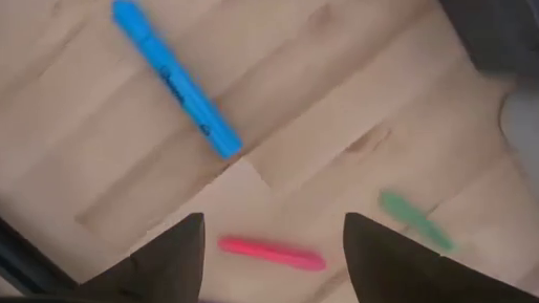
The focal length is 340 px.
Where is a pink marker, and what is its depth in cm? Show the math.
Location: (304, 260)
Edges: (218, 242), (325, 264)
Span in pixels = √((325 - 218)² + (264 - 242)²) = 109 px
True span ≈ 9.1 cm
Distance = focal length × true span / span in pixels = 340 × 9.1 / 109 = 28.4 cm
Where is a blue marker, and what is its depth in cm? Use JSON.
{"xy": [197, 105], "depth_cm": 22.3}
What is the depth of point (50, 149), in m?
0.235
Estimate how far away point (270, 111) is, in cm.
24.6
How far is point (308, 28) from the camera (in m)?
0.234
